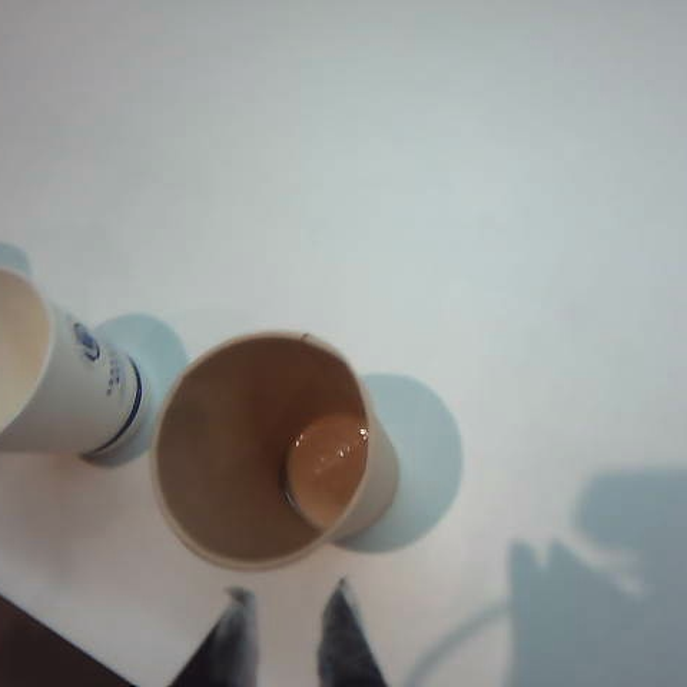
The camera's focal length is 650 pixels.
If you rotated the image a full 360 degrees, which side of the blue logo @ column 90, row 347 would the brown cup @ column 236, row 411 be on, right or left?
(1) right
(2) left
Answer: 1
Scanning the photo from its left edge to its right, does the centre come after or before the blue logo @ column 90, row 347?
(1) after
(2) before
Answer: 1
